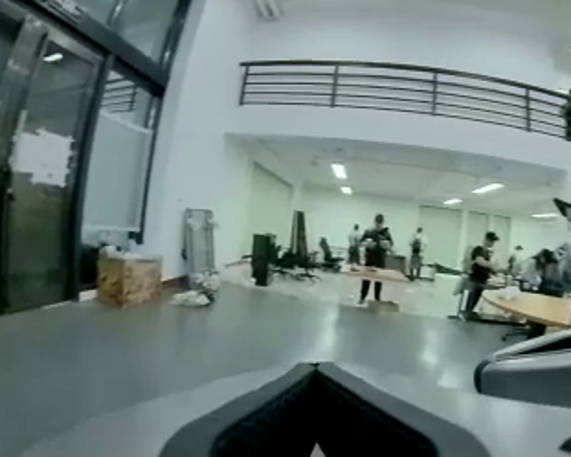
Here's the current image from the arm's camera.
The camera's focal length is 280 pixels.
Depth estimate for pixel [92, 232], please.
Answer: Pixel [92, 232] has a depth from the camera of 2.65 m.
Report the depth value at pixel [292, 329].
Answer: Pixel [292, 329] appears at a camera distance of 2.71 m.
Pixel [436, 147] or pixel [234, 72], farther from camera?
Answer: Depth comparison of pixel [436, 147] and pixel [234, 72]: the farther is pixel [234, 72].
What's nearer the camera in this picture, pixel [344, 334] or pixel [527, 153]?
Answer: Looking at pixel [344, 334] and pixel [527, 153], what sits nearer the lens is pixel [344, 334].
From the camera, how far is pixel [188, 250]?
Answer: Seen from the camera, pixel [188, 250] lies at a depth of 3.71 m.
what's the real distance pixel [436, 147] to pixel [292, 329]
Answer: In the real scene, pixel [436, 147] and pixel [292, 329] are separated by 3.08 m, point to point.
